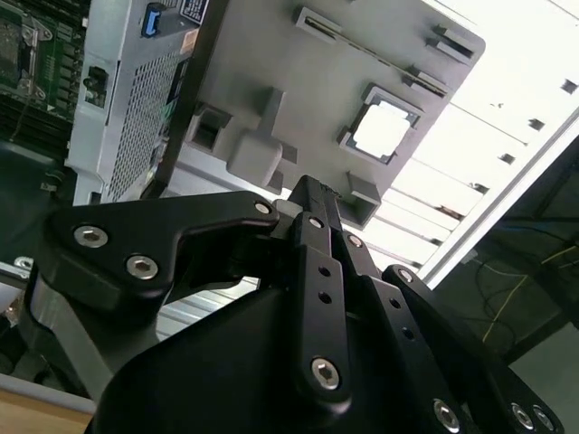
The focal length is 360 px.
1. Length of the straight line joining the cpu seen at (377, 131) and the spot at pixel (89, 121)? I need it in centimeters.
Approximately 24.2 cm.
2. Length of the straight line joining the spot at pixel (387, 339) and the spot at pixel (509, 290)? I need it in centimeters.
Approximately 173.8 cm.
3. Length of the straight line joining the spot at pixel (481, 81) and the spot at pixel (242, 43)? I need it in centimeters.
Approximately 22.2 cm.
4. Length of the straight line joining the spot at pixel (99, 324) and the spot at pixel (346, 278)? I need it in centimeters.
Approximately 6.9 cm.
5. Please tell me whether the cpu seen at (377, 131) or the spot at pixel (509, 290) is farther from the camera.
That's the spot at pixel (509, 290).
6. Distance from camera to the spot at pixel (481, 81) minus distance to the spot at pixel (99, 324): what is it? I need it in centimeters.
The spot at pixel (481, 81) sits 26.1 cm further back.
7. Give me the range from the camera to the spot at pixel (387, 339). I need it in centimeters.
Its depth is about 8.1 cm.
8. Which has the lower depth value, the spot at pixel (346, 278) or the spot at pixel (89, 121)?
It's the spot at pixel (346, 278).
